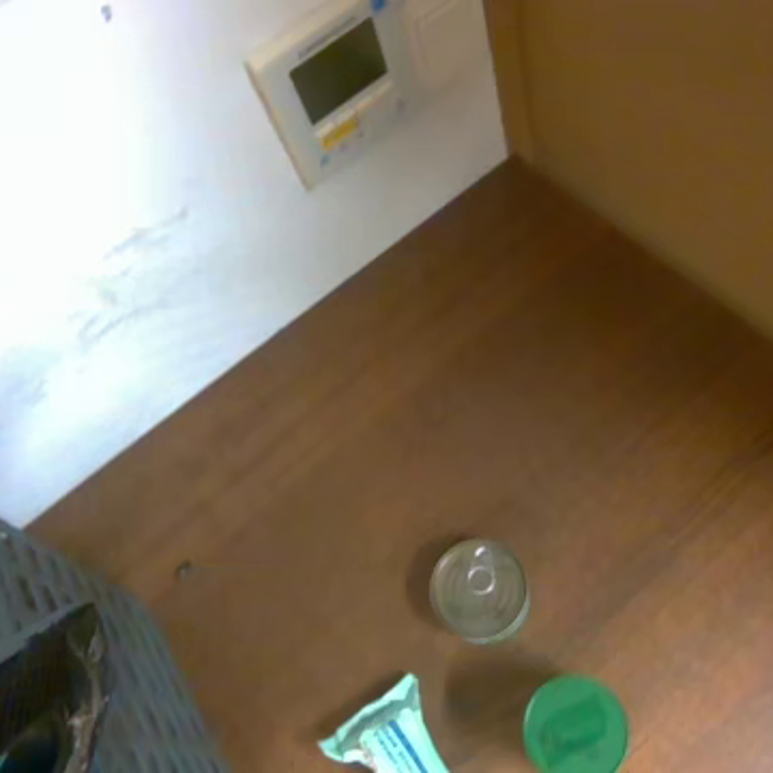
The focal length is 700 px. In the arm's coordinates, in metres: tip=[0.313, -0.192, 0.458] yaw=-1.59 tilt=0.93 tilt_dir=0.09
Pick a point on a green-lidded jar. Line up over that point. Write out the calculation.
Green-lidded jar: at (576, 728)
Where the gripper would land: (561, 733)
Error right in the picture ~ 0.010 m
Error up in the picture ~ 0.003 m
Picture right, in the arm's axes = (cos(yaw), sin(yaw)) = (cos(-1.59), sin(-1.59)) = (-0.019, -1.000)
Picture up, in the arm's axes = (-sin(yaw), cos(yaw)) = (1.000, -0.019)
Move = error right * picture right + error up * picture up = 0.010 * (-0.019, -1.000) + 0.003 * (1.000, -0.019) = (0.003, -0.010) m
Target = tip + move = (0.313, -0.192) + (0.003, -0.010) = (0.316, -0.202) m
Distance to move = sqrt(0.003**2 + (-0.010)**2) = 0.010 m
Lined up already (within 0.02 m)? 0.010 < 0.02, so yes
